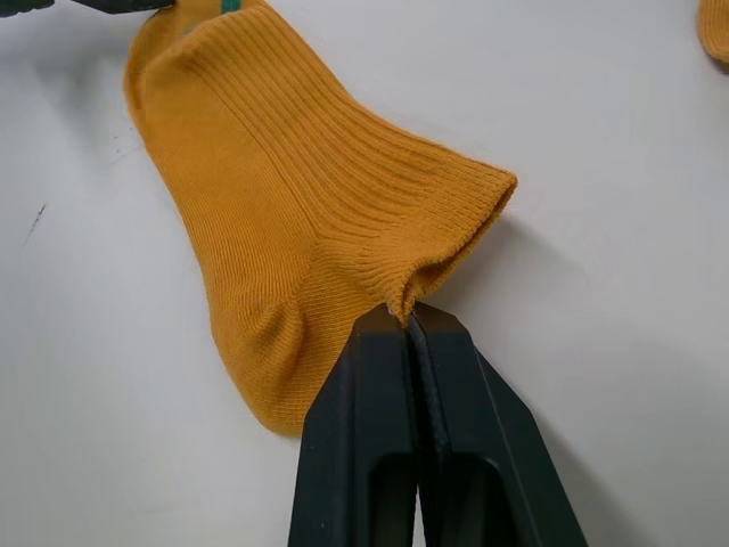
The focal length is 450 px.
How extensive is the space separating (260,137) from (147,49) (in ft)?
0.321

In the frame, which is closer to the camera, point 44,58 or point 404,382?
point 404,382

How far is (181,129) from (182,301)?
0.080m

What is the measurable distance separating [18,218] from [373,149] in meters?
0.167

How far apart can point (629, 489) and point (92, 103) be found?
0.866 ft

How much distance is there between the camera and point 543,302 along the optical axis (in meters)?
0.114

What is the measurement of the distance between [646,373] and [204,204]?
142mm

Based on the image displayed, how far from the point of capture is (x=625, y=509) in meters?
0.093

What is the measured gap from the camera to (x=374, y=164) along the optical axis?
0.127 metres

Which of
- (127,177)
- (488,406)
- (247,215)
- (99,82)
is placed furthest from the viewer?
(99,82)

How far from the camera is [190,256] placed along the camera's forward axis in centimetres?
15.0

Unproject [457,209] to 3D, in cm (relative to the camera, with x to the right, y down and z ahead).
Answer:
(2.3, -1.6, 10.9)

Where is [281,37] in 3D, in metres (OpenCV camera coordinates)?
(-0.032, -0.092, 0.172)

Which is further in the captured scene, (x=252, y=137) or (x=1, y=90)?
(x=1, y=90)

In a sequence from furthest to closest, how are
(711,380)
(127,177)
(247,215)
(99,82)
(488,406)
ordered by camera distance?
(99,82) → (127,177) → (247,215) → (711,380) → (488,406)

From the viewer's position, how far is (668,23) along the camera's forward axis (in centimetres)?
15.2

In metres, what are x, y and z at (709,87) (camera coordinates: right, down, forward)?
(0.109, -0.058, 0.137)

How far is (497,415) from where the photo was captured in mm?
62

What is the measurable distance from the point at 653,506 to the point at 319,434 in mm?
79

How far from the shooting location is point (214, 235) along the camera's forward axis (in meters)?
0.144

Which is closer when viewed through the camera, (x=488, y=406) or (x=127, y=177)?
(x=488, y=406)

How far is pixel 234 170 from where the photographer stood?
0.517 feet

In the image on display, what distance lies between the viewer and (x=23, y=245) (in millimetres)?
184
